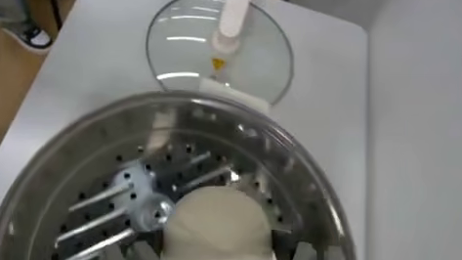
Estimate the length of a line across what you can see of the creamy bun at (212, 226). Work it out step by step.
Real size ≈ 7.7 cm
Edge pixels: (165, 226), (270, 226)
Size in pixels = 270 - 165 = 105 px
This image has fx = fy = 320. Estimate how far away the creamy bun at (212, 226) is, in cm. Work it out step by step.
Distance = focal length · real size / size in pixels = 320 · 7.7 / 105 = 23.5 cm
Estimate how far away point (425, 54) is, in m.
0.512
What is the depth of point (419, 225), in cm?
43.8
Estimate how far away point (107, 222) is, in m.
0.321
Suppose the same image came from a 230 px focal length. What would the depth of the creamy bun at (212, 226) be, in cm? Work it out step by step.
Distance = focal length · real size / size in pixels = 230 · 7.7 / 105 = 16.9 cm
